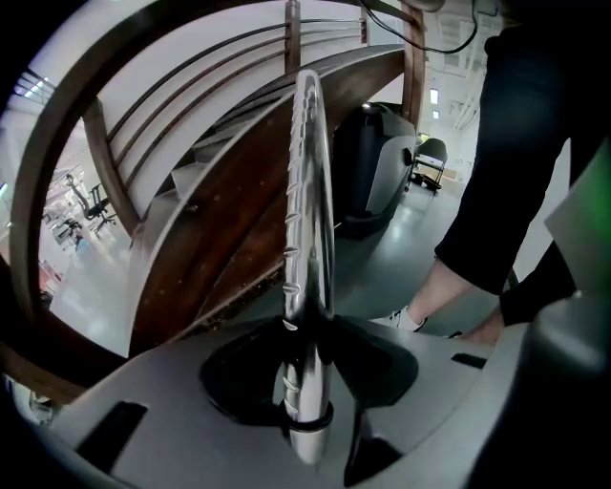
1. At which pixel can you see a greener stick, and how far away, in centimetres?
I can't answer that: there isn't a greener stick in the photo.
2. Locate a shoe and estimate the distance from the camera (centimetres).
(x=410, y=320), 38.4 cm
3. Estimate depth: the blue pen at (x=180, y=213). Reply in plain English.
There isn't a blue pen in this view.
